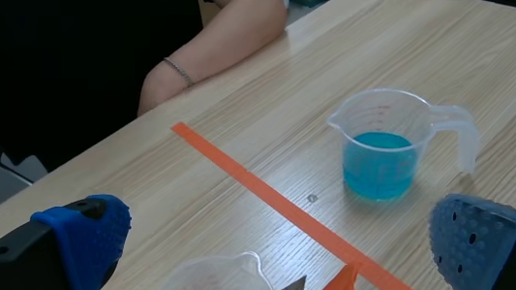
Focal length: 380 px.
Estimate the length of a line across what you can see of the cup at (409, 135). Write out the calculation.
True size ≈ 12.4 cm
Opposite edges: (342, 155), (473, 118)
Size in pixels = √((473 − 342)² + (155 − 118)²) = 136 px
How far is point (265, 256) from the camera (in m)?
0.39
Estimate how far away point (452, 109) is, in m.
0.36
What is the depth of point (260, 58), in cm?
62.3
